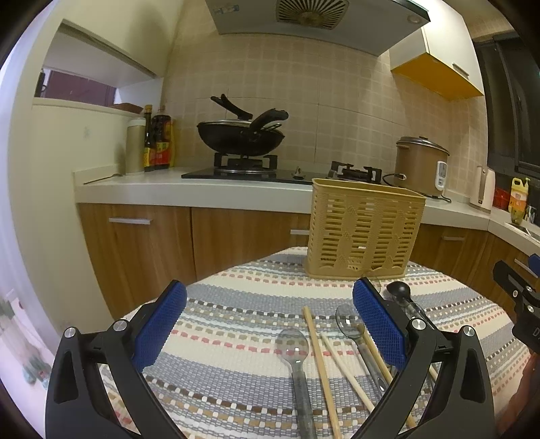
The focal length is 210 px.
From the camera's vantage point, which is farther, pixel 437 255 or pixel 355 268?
pixel 437 255

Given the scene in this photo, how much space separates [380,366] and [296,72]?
3.717 ft

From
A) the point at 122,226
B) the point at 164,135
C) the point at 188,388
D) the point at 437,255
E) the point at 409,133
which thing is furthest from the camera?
the point at 409,133

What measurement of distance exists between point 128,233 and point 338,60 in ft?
3.955

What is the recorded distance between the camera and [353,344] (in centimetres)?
19.0

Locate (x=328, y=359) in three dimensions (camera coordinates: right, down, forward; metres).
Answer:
(0.060, 0.139, 0.175)

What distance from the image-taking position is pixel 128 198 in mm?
421

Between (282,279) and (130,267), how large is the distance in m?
0.463

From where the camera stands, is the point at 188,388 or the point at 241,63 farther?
the point at 241,63

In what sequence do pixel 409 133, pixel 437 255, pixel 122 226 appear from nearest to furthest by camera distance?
1. pixel 122 226
2. pixel 437 255
3. pixel 409 133

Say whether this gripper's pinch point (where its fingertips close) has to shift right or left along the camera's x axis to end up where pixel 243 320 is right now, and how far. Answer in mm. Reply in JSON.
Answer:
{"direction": "left", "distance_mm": 31}

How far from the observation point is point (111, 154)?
55.7 centimetres

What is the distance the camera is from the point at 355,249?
292 millimetres

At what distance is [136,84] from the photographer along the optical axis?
77.2cm

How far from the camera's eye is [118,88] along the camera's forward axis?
76.6cm

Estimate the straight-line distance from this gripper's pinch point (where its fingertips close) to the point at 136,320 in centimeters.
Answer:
8.5

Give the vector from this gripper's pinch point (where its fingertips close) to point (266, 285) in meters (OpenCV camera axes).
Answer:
(-0.005, 0.056, 0.164)

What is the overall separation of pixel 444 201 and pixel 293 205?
71.0 cm

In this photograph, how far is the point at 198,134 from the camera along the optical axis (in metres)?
0.923

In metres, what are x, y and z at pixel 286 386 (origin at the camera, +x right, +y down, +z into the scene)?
(0.015, 0.148, 0.146)

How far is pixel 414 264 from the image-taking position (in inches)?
13.62

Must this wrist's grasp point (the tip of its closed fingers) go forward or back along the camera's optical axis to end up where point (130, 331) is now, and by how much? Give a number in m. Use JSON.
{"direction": "back", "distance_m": 0.072}

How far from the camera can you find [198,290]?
0.884ft

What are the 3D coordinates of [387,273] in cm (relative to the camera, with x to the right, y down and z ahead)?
(19.8, 8.3, 30.4)

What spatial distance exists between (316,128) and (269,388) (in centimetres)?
102.6

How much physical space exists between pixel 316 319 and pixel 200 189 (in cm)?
33.7

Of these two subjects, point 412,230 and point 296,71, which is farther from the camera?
point 296,71
